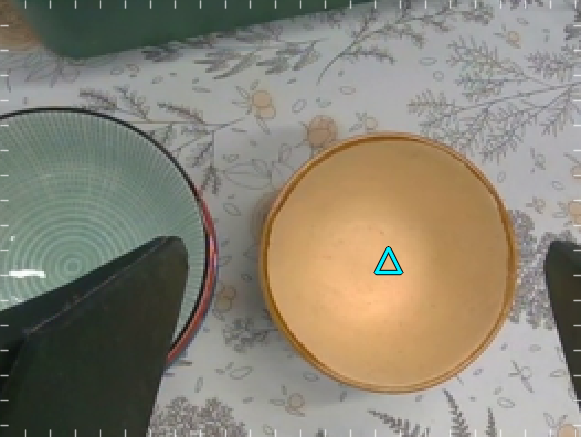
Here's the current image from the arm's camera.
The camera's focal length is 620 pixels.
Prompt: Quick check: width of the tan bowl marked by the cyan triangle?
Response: Approx. 11.2 cm.

